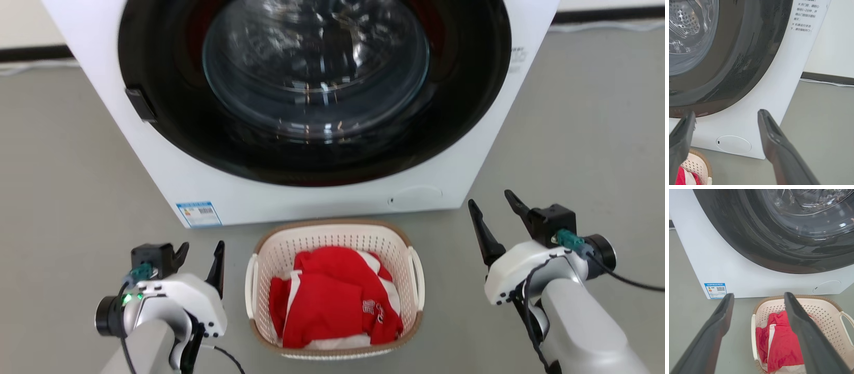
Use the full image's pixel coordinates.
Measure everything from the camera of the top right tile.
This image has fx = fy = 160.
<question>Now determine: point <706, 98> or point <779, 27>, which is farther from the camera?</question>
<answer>Point <706, 98>.</answer>
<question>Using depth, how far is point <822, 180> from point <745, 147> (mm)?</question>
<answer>~259mm.</answer>
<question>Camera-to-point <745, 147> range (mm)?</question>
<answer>~472mm.</answer>
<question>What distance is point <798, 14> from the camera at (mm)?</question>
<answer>~235mm.</answer>
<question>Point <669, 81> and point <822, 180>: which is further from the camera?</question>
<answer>Point <822, 180>.</answer>
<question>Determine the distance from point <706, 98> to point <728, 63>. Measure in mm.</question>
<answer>~91mm.</answer>
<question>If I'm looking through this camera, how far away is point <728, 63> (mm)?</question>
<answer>~242mm.</answer>
